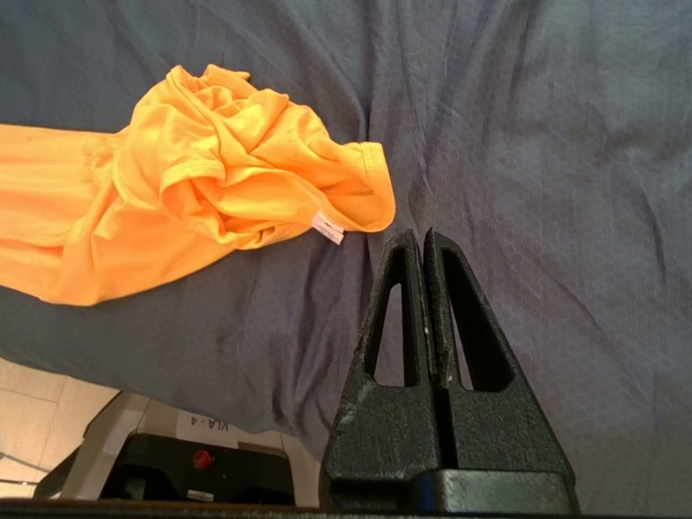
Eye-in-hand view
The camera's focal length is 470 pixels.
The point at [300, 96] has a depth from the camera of 409 millimetres.
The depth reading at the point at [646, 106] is 337 millimetres.
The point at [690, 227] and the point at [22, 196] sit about 550 millimetres from each other.
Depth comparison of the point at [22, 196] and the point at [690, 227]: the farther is the point at [22, 196].
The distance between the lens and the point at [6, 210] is 448 millimetres.
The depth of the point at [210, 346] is 385 millimetres.
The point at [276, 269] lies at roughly 379 millimetres from the camera.
